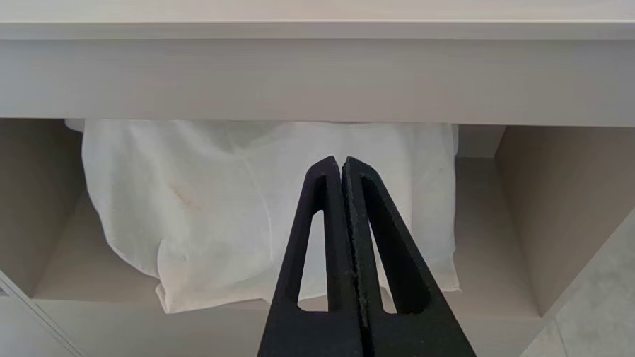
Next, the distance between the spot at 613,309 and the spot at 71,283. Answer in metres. Approximately 1.221 m.
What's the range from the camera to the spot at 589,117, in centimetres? Approximately 41.0 cm.
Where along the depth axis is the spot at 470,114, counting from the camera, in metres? Approximately 0.408 m.
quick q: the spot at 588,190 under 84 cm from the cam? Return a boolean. True
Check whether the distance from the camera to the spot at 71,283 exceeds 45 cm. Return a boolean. True
